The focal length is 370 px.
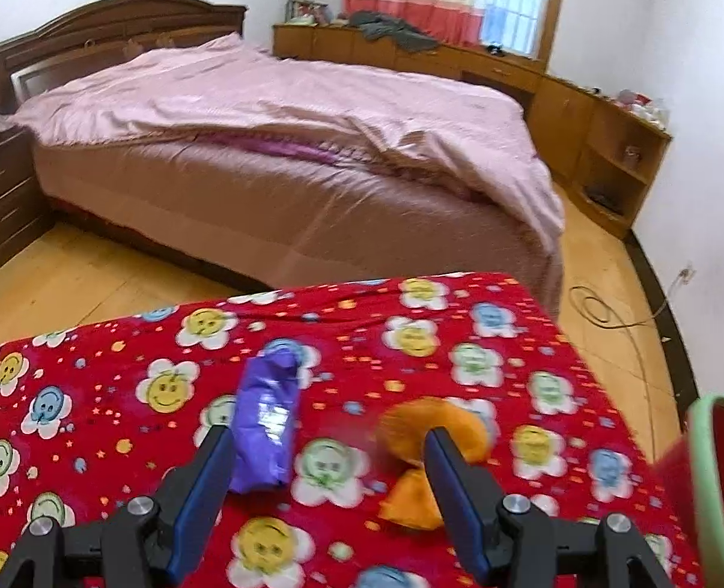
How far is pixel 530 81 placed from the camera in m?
2.294

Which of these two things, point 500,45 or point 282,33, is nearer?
point 500,45

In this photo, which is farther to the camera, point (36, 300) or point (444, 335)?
point (36, 300)

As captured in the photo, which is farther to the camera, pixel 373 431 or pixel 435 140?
pixel 435 140

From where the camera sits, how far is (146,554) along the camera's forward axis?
52 millimetres

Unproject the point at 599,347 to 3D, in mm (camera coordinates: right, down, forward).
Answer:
(882, 168, 1149)

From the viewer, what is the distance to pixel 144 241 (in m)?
1.057

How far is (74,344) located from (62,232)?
1516mm

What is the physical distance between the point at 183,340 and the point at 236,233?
71.5cm

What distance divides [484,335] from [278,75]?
1657 mm

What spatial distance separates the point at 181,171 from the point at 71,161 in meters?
0.596

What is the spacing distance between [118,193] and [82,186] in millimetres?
241

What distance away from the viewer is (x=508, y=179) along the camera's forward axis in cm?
63.8

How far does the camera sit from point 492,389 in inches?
8.79

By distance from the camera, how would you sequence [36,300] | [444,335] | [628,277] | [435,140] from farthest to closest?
[628,277]
[36,300]
[435,140]
[444,335]

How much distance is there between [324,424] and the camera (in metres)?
0.189

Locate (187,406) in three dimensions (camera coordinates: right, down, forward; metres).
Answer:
(-0.096, 0.061, 0.181)

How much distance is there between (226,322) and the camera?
231 millimetres

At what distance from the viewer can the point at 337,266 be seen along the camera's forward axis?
32.39 inches

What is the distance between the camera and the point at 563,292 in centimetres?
136.6

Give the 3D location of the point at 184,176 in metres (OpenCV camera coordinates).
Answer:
(-0.442, -0.311, 0.834)

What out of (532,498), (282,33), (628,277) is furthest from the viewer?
(282,33)
